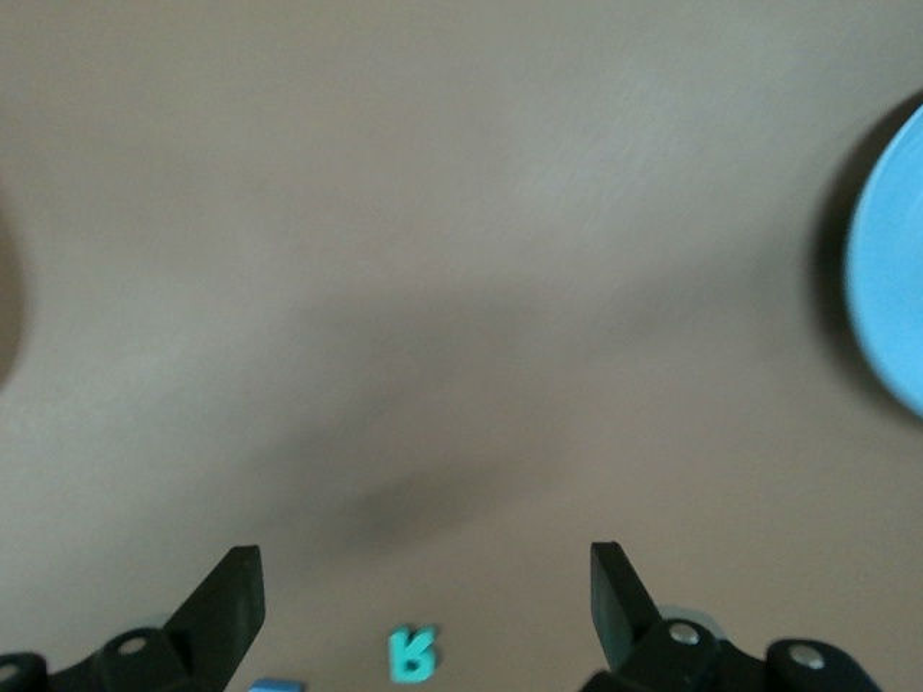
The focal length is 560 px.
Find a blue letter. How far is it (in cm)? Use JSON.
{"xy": [411, 655], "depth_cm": 34.3}
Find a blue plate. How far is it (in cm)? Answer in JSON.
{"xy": [886, 234], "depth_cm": 28.7}
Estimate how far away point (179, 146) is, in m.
0.306
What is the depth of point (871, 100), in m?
0.283
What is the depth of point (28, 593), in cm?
36.0
